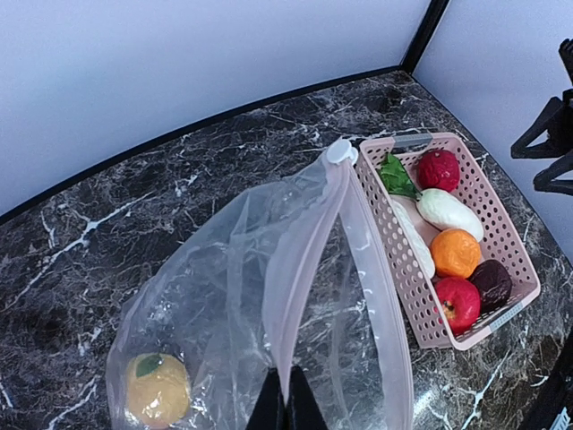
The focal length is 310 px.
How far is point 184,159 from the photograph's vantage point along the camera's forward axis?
44.5cm

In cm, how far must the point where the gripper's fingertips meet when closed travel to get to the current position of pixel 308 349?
27.1

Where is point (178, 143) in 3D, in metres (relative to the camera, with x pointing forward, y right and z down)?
(0.458, -0.158, -0.114)

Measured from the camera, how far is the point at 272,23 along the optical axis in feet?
1.381

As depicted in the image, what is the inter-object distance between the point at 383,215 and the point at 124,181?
1.201 ft

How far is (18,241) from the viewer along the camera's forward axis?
34.0cm

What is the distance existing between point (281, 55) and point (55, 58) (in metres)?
0.362

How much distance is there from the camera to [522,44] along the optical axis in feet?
1.424

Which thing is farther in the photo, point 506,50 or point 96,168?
point 506,50

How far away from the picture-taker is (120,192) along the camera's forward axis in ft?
1.324

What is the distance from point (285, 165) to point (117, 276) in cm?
28.8

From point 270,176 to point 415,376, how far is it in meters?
0.347

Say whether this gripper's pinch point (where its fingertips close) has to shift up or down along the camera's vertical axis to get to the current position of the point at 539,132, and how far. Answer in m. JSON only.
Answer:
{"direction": "up", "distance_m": 0.136}

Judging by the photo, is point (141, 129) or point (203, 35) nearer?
point (203, 35)

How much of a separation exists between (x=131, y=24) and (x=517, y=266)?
634mm

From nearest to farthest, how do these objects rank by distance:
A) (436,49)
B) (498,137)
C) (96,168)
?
(96,168)
(498,137)
(436,49)

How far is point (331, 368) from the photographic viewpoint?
332 millimetres

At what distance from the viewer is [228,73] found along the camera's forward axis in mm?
458

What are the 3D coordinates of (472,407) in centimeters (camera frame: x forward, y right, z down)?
(31.5, 27.3, 26.9)

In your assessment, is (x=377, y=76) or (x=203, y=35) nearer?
(x=203, y=35)

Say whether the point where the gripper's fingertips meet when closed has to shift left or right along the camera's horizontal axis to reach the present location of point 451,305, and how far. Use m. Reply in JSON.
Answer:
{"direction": "right", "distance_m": 0.208}

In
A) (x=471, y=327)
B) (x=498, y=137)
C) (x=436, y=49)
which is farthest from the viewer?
(x=436, y=49)

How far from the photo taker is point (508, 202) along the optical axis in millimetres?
510

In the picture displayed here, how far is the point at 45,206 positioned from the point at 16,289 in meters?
0.134

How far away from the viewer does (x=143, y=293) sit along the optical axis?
1.117 ft

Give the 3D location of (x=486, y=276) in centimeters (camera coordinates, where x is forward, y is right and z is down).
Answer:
(35.1, 28.6, 8.3)

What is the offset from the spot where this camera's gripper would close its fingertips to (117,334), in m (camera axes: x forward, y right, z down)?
(0.219, -0.193, 0.086)
